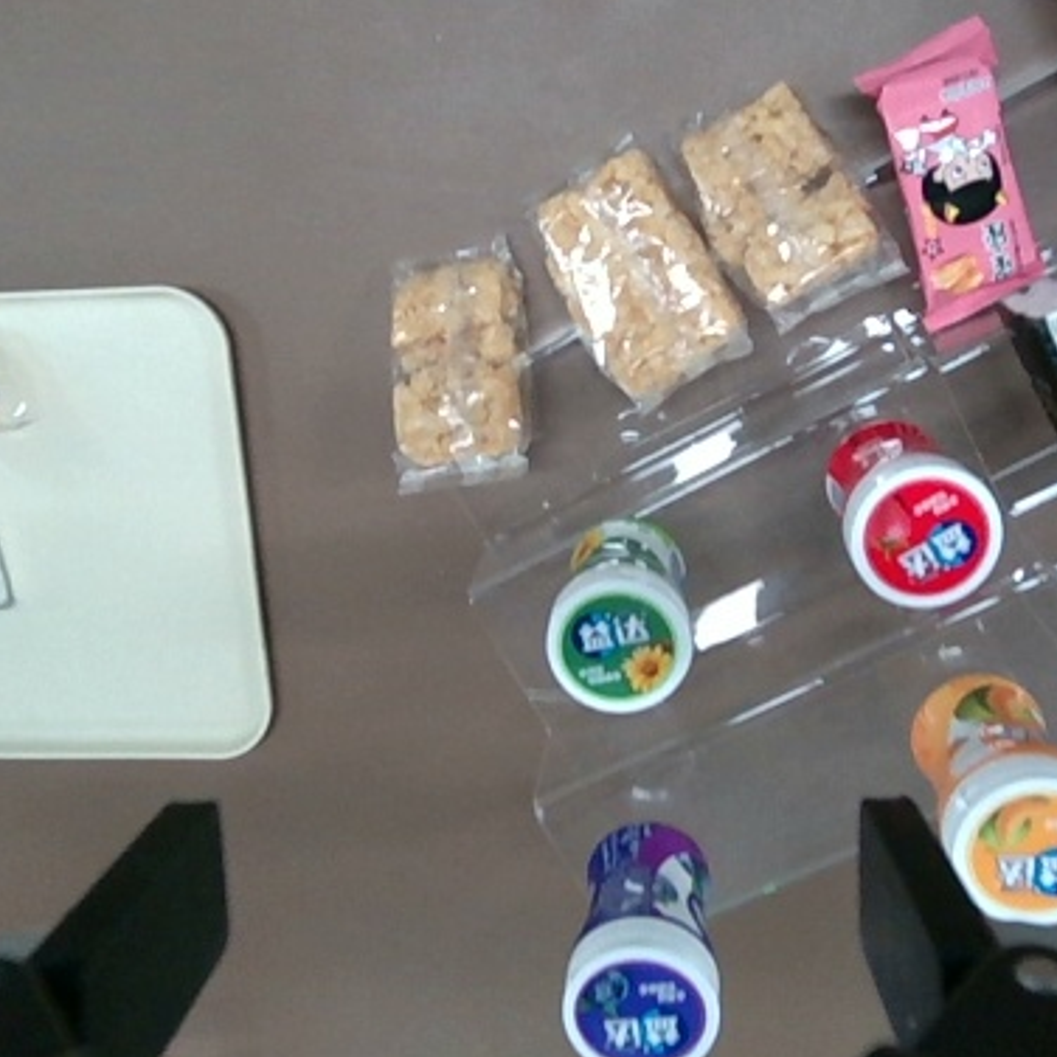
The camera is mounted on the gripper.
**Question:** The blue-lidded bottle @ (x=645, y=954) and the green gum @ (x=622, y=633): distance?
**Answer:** Roughly 11.0 cm

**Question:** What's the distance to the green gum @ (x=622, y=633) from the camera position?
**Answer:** Roughly 40.5 cm

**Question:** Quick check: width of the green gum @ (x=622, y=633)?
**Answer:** Roughly 5.3 cm

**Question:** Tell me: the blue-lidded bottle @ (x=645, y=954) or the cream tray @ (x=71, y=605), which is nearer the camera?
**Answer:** The blue-lidded bottle

